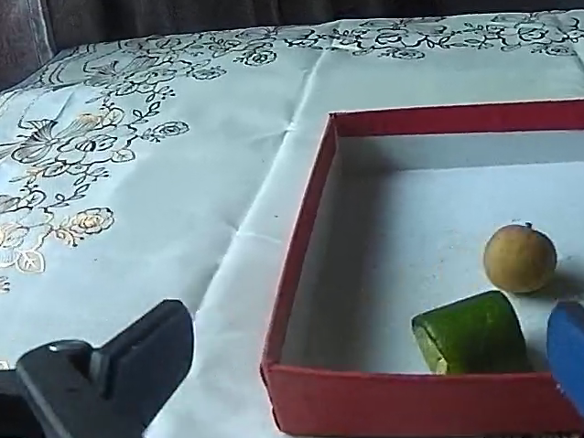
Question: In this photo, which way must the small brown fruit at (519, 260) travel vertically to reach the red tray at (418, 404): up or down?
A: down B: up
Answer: A

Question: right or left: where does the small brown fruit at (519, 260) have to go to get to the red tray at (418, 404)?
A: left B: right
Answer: A

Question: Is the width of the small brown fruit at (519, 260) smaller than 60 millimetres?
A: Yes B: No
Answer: A

